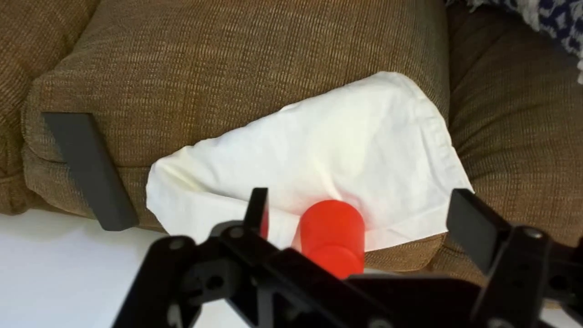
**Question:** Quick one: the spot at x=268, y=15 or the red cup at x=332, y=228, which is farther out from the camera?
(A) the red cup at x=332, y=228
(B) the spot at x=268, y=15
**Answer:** (B)

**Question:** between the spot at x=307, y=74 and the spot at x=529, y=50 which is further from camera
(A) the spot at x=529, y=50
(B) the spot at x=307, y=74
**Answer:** (A)

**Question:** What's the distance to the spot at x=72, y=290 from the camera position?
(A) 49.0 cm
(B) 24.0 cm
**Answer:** (A)

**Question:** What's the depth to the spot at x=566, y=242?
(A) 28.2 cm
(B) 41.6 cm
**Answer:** (B)

